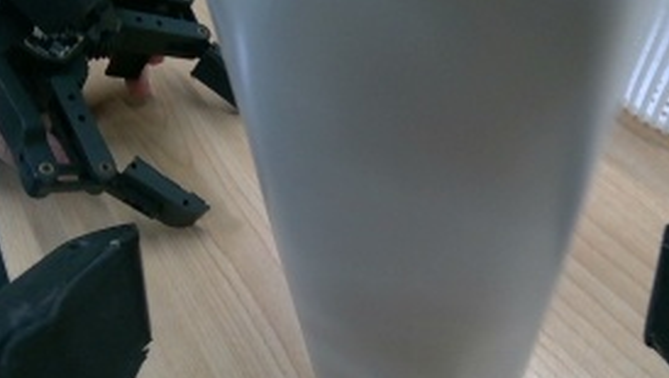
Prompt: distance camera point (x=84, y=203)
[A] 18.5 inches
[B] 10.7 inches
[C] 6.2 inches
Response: B

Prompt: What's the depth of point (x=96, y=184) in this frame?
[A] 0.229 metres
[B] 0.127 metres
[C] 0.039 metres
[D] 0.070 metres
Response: A

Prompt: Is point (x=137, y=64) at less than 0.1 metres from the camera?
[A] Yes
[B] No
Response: B

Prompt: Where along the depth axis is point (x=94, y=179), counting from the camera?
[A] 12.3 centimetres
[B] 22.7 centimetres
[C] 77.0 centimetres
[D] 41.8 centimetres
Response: B

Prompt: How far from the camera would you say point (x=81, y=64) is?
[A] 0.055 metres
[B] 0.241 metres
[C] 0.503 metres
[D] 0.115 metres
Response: B

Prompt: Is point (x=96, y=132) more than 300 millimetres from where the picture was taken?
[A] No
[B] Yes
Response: A

